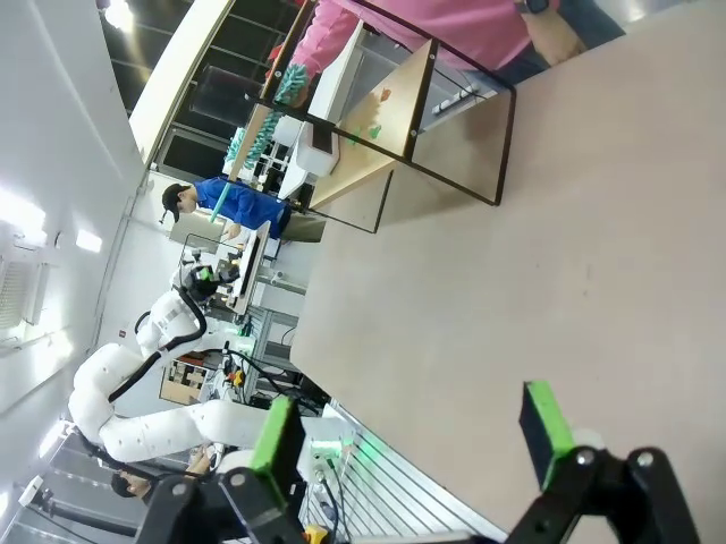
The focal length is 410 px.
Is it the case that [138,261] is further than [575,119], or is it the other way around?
[138,261]

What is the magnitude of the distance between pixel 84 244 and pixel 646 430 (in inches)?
181.08

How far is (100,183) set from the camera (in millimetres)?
3487

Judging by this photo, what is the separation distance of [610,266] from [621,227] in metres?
0.041

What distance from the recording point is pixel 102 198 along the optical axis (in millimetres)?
3706

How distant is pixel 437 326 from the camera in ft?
1.949

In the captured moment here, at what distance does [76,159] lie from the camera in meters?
2.737

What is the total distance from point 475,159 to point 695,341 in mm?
442

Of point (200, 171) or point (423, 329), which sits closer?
point (423, 329)

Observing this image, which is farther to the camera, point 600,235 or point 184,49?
point 184,49

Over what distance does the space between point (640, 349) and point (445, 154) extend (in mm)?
503

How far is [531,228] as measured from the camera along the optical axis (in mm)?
468

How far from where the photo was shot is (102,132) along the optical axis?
3003 millimetres

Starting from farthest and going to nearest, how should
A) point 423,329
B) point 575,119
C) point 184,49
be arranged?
1. point 184,49
2. point 423,329
3. point 575,119

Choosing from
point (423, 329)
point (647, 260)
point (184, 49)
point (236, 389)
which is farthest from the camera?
point (184, 49)

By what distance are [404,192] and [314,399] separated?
6.386 feet

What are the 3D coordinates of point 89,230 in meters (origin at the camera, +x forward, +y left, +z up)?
(3.659, 2.762, 0.539)

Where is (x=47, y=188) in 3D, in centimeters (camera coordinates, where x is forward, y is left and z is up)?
(244.4, 232.0, 70.8)

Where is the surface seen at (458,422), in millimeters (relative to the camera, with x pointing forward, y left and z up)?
(489, -131, -176)

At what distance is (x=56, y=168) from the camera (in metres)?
2.453

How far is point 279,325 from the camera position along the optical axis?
8.028 ft

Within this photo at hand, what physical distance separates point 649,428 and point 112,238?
535.9 cm

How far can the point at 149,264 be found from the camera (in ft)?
15.086
